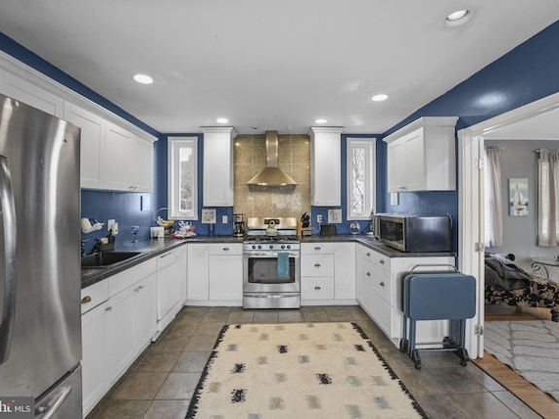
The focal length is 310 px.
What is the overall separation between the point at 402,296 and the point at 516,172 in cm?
381

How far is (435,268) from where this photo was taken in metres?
3.02

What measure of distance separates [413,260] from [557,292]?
83.3 inches

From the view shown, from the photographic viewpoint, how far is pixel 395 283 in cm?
306

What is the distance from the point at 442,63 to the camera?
97.7 inches

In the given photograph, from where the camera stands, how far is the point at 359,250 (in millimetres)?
4108

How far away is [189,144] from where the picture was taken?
4.84 meters

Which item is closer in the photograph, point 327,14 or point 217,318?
point 327,14

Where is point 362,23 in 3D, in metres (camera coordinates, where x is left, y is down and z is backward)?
(-0.52, -1.15, -1.95)

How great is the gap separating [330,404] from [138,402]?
1.34 meters

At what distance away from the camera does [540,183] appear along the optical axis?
511 cm

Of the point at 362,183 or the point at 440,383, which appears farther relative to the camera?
the point at 362,183

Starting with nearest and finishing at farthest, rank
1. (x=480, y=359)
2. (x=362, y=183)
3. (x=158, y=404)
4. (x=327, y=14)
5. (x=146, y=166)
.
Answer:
(x=327, y=14)
(x=158, y=404)
(x=480, y=359)
(x=146, y=166)
(x=362, y=183)

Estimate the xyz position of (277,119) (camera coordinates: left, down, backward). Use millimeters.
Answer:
(26, -1166, -4094)

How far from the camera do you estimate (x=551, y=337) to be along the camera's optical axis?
331cm

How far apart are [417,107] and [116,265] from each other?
3.47 m

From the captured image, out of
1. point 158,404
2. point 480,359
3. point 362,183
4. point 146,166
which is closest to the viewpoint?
point 158,404

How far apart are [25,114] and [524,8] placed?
254 centimetres

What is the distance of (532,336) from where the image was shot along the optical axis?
3.33 metres

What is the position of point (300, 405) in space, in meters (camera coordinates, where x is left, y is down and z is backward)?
(-0.14, 1.35, -2.16)

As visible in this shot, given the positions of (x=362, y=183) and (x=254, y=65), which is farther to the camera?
(x=362, y=183)

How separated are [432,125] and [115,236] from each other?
3.49 metres

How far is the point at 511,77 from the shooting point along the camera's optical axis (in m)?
2.27
